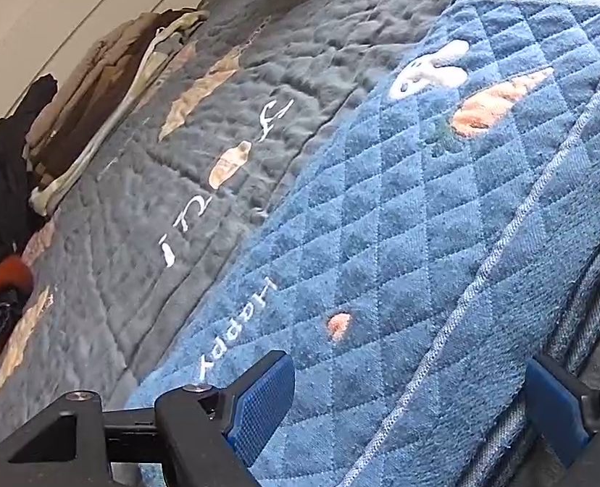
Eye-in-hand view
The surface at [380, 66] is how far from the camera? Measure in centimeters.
43.6 cm
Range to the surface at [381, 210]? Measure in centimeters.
25.4 cm
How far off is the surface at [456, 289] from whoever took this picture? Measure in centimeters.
19.6 cm
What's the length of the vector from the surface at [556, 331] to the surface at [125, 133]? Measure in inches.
48.0 in
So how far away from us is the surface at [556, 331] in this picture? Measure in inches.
6.0 in
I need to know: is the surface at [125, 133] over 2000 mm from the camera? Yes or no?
no
